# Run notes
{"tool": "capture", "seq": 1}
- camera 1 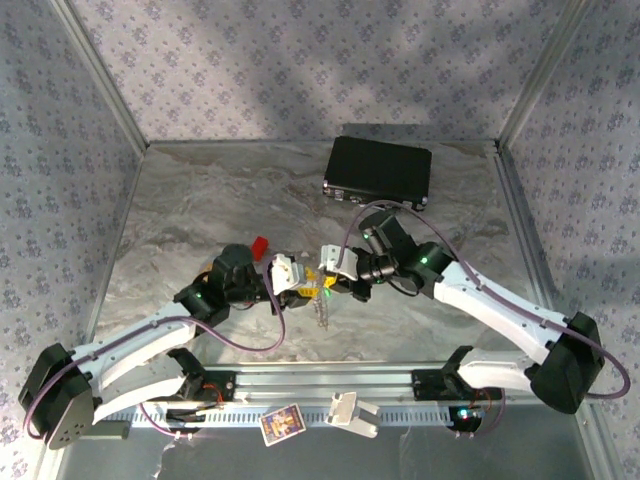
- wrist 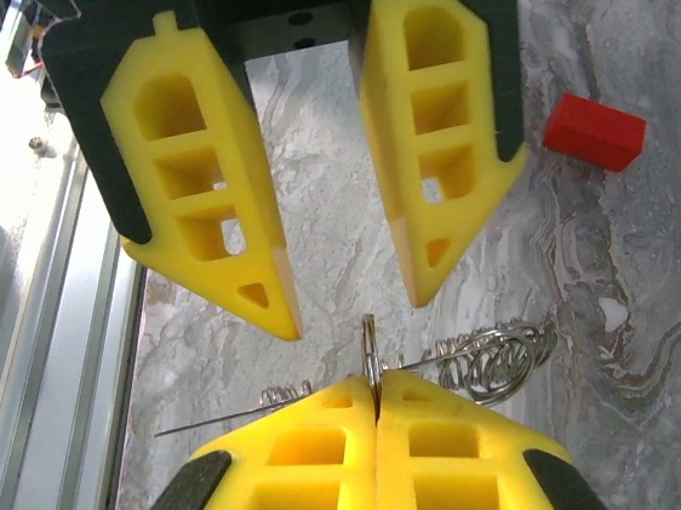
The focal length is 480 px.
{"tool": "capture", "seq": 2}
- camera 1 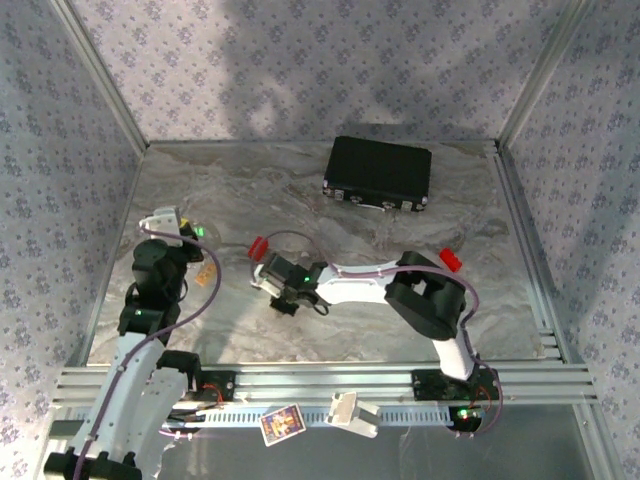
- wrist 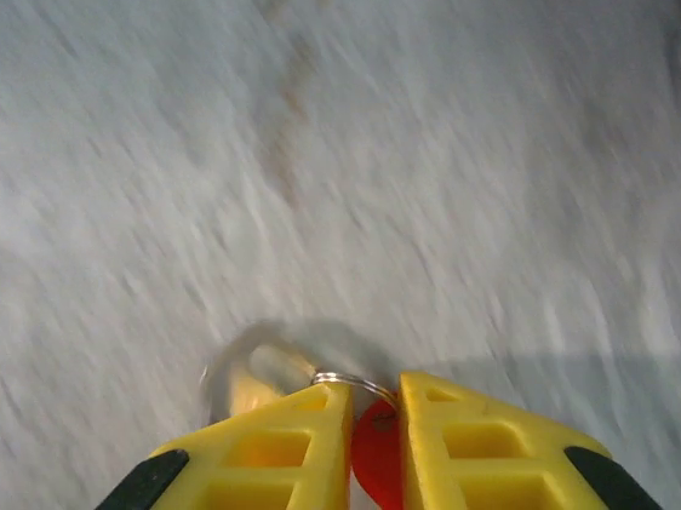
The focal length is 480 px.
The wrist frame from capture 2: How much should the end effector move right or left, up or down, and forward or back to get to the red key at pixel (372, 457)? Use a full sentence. Measured from the fingertips in the gripper frame, the red key at pixel (372, 457) lies 0.1 cm to the left, 1.1 cm down and 0.5 cm back.
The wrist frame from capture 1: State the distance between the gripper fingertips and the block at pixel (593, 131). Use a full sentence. The Euclidean distance from the gripper fingertips to the block at pixel (593, 131) is 28.9 cm.
